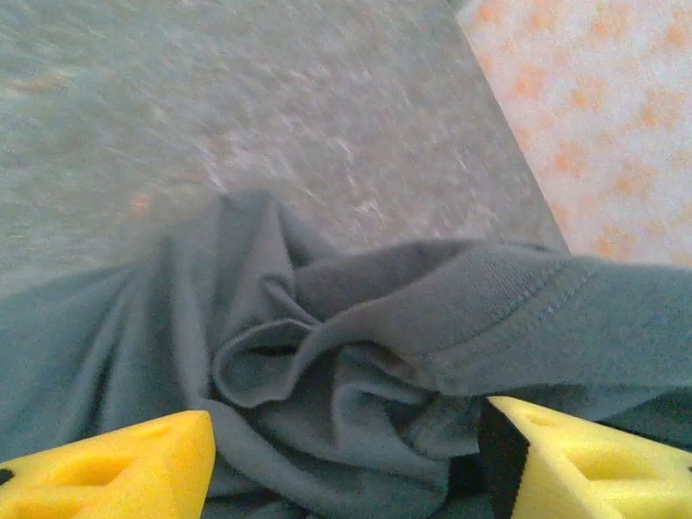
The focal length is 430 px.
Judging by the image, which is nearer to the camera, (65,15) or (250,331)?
(250,331)

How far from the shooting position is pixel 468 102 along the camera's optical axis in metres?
0.609

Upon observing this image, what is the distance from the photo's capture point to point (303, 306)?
0.245 meters

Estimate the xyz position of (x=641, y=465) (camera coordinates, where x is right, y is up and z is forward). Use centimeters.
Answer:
(4.5, -3.2, 6.6)

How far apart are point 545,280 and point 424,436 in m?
0.080

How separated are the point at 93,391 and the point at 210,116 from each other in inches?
8.90

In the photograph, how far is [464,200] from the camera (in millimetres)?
514

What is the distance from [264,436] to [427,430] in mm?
78

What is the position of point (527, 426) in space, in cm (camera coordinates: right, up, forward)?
(3.2, -3.0, 7.6)

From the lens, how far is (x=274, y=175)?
1.197ft

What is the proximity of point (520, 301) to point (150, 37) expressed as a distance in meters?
0.352

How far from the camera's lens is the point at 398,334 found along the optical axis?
0.163m

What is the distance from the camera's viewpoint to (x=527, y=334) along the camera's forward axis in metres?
0.139

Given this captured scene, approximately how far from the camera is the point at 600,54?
1.981ft

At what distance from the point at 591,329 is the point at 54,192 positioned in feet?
0.964

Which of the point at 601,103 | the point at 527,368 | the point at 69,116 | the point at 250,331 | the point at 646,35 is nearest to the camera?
the point at 527,368

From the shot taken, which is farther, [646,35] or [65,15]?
[646,35]

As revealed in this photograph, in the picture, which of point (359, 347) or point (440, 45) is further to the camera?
point (440, 45)

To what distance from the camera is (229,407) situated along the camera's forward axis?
0.670 ft

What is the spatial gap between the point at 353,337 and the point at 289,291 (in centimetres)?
7.5

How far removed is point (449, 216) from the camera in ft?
1.592

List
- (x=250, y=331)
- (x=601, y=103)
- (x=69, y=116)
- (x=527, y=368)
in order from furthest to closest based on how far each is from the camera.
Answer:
(x=601, y=103) > (x=69, y=116) > (x=250, y=331) > (x=527, y=368)

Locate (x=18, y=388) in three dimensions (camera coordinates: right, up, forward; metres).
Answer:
(-0.167, -0.065, 0.214)
